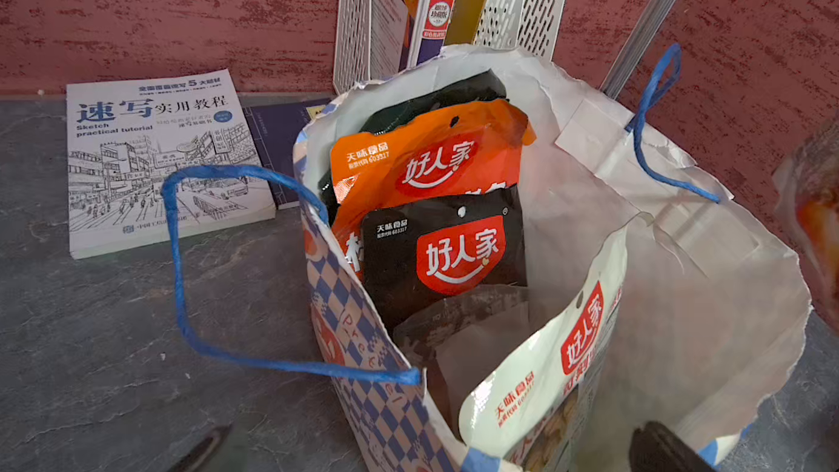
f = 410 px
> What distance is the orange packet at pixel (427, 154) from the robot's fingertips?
21.3 cm.
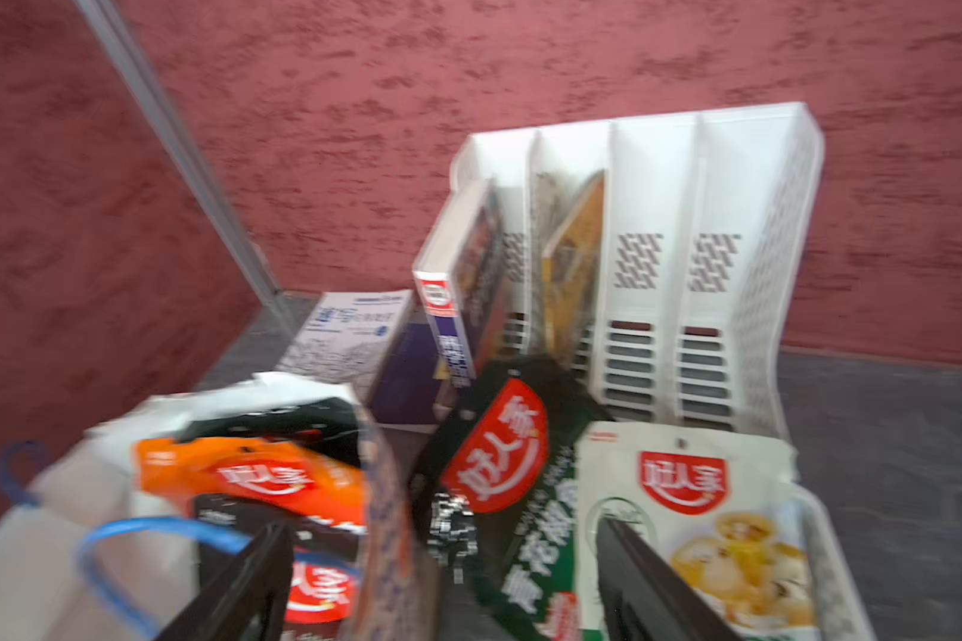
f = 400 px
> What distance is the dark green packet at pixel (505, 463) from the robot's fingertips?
22.7 cm.
